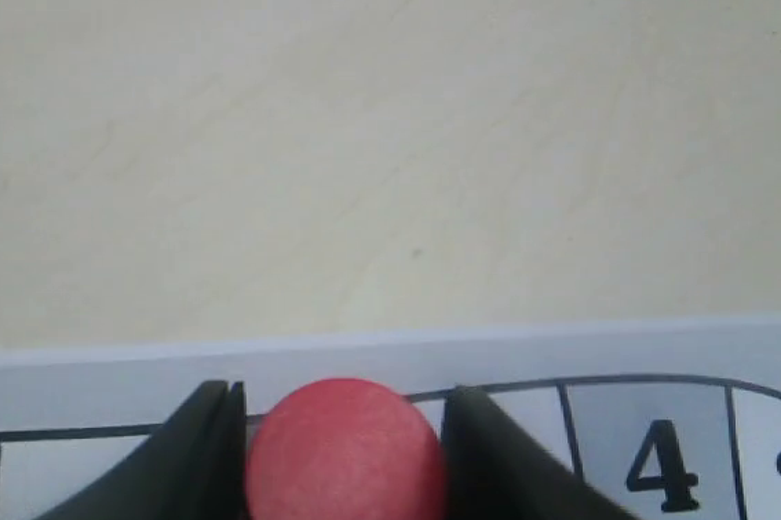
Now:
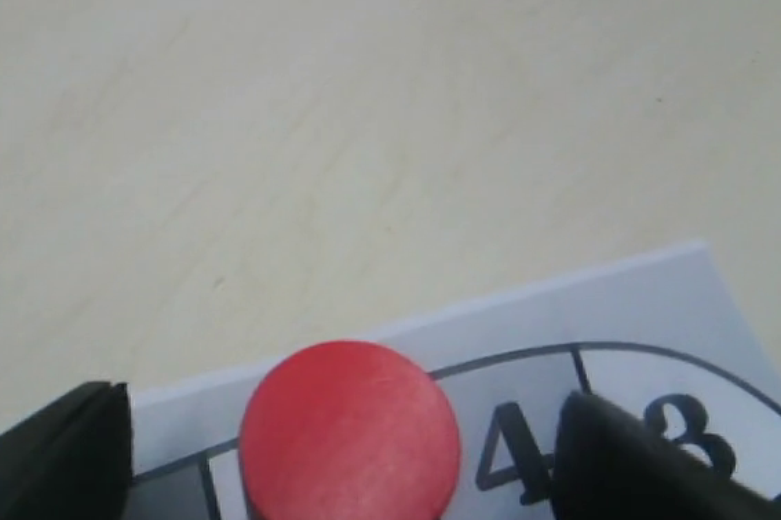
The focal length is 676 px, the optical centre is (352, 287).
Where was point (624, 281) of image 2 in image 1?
[778, 332]
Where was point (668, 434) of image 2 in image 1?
out of view
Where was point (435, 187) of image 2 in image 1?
[620, 205]
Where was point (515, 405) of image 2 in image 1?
[670, 423]
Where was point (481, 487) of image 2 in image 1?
[630, 488]
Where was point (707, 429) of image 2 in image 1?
out of view
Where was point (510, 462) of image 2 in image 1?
[658, 473]
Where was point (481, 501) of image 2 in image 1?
[629, 500]
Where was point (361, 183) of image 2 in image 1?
[552, 186]
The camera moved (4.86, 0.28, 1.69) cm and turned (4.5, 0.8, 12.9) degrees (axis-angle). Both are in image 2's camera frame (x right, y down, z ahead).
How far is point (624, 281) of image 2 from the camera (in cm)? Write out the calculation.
Match in image 1: (778, 332)
Lens distortion: small
Without the rotation = (778, 332) rotated by (-4.5, -0.8, -12.9) degrees = (771, 290)
Parallax in x = 771 - 624 = 147 px
Pixels from centre = 771 - 352 = 419 px
Depth = (focal length · move right - pixels from centre · move ahead) / parallax = (676 · 4.86 - 419 · 1.69) / 147 = (3285.36 - 708.11) / 147 = 2577.25 / 147 = 17.5 cm
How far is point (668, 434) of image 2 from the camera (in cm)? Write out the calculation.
Match in image 1: out of view, so can't triangulate
Depth by eye ≈ 15.7 cm
